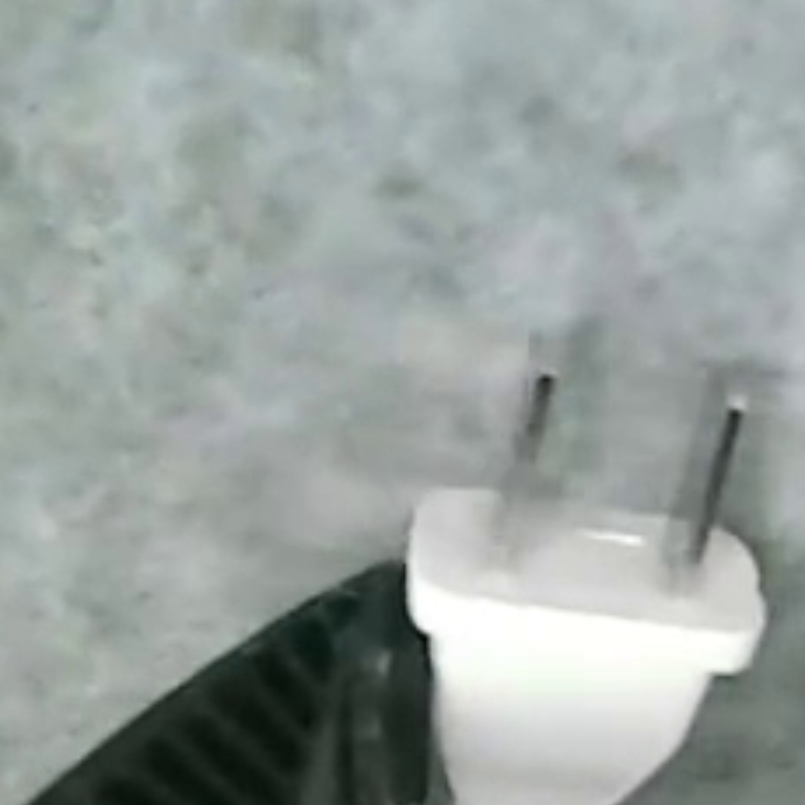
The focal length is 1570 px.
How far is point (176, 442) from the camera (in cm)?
11.3
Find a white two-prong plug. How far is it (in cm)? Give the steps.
Location: (579, 628)
Edge pixels: (435, 684), (745, 661)
Size in the image = √((745 - 435)² + (684 - 661)²) = 311 px
True size ≈ 2.3 cm
Distance = focal length · true size / size in the image = 1570 · 2.3 / 311 = 11.6 cm
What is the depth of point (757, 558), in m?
0.121
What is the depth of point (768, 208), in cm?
10.7
